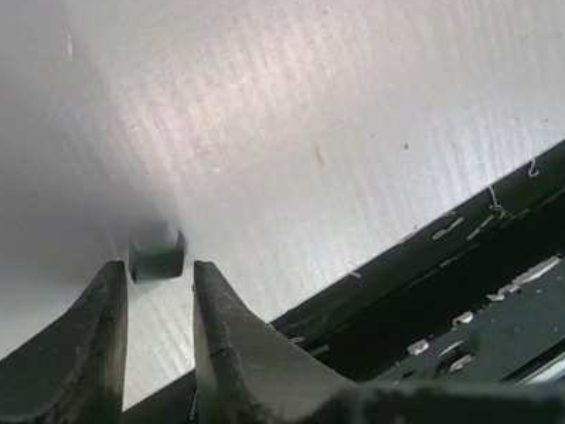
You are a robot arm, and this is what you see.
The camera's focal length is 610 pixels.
distance from camera to pixel (475, 407)?
A. 51 mm
B. 36 mm
=> B
distance from camera to pixel (323, 236)?
A. 85 mm
B. 60 mm
C. 174 mm
D. 122 mm
=> C
distance from camera to pixel (290, 97)?
A. 151 mm
B. 55 mm
C. 34 mm
D. 91 mm
=> A
distance from camera to pixel (54, 85)?
A. 189 mm
B. 123 mm
=> B
distance from camera to pixel (323, 29)?
A. 148 mm
B. 69 mm
=> A
distance from camera to pixel (125, 51)?
A. 40 mm
B. 71 mm
C. 127 mm
=> C
I'd like the distance from the camera to pixel (68, 319).
A. 42 mm
B. 64 mm
C. 99 mm
D. 152 mm
=> C
How much is the distance from pixel (475, 407) to pixel (54, 85)?
A. 23 mm
B. 51 mm
C. 111 mm
D. 242 mm
=> C
